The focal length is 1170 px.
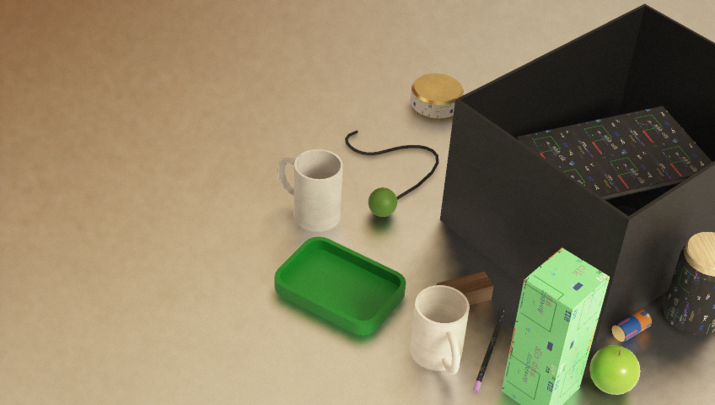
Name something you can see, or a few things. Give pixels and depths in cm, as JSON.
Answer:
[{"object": "book", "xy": [622, 152], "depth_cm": 165.1}]

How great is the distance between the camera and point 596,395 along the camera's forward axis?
4.884 ft

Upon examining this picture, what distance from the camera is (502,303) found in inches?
63.01

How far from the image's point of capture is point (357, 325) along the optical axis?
1534 mm

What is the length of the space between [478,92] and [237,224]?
0.40m

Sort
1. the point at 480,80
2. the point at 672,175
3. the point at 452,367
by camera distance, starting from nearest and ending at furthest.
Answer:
the point at 452,367 → the point at 672,175 → the point at 480,80

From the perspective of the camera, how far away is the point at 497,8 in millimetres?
2157

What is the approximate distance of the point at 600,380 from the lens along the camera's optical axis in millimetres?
1464

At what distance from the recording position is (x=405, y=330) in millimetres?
1555

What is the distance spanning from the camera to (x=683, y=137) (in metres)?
1.67

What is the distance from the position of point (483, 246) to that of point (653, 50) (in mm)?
424

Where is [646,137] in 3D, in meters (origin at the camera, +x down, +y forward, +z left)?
(-0.092, 1.675, -0.412)

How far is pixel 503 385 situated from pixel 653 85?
606 millimetres

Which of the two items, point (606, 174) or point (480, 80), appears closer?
point (606, 174)

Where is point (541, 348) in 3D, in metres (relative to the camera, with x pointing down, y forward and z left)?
(0.172, 1.388, -0.218)

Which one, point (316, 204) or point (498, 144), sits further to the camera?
point (316, 204)

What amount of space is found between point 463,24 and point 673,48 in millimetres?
458

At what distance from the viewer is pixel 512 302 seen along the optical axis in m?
1.60
